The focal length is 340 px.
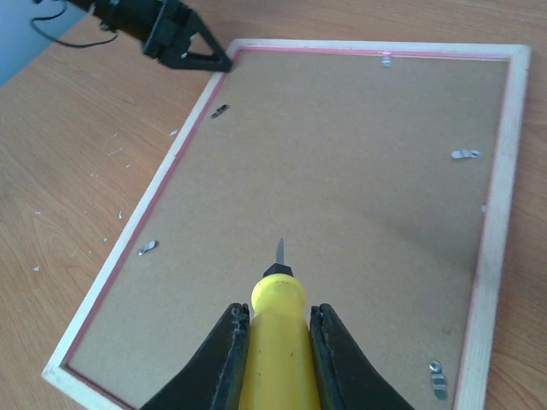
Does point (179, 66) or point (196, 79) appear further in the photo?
point (196, 79)

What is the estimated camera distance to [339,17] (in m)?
0.433

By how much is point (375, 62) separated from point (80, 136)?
407 mm

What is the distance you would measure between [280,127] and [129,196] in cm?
19.3

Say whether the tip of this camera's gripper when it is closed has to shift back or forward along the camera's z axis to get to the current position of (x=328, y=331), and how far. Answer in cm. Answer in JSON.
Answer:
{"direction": "back", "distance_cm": 2.3}

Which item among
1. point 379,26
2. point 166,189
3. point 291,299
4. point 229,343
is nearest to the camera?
point 229,343

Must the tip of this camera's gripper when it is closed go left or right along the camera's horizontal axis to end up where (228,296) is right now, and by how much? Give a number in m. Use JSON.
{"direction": "left", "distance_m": 0.041}

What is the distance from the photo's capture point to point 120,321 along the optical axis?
317 mm

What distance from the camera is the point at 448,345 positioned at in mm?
236

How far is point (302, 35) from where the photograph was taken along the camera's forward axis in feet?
1.436

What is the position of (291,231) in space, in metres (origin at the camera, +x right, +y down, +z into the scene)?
(0.017, 0.026, 0.310)

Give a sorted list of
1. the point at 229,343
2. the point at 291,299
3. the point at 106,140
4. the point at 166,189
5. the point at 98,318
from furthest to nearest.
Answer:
1. the point at 106,140
2. the point at 166,189
3. the point at 98,318
4. the point at 291,299
5. the point at 229,343

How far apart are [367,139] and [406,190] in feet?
0.222

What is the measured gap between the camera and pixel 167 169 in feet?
1.273

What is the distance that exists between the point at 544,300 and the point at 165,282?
0.308m

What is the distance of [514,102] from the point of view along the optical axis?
30.7 centimetres

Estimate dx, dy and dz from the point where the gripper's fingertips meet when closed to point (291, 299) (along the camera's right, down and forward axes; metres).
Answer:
(0.004, -0.001, 0.013)

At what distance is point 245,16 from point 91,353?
476 mm

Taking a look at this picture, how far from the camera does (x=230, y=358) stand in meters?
0.063

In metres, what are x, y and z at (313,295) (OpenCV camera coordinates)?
(0.033, 0.077, 0.279)

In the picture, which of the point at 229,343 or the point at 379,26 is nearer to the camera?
the point at 229,343

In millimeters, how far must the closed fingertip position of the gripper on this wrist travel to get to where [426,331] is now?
195

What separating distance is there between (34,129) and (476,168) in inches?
23.56

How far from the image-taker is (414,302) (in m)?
0.255

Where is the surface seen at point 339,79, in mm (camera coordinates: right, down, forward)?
(76, -143, 383)

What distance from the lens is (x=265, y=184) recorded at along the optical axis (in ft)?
1.121

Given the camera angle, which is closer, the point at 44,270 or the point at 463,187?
the point at 463,187
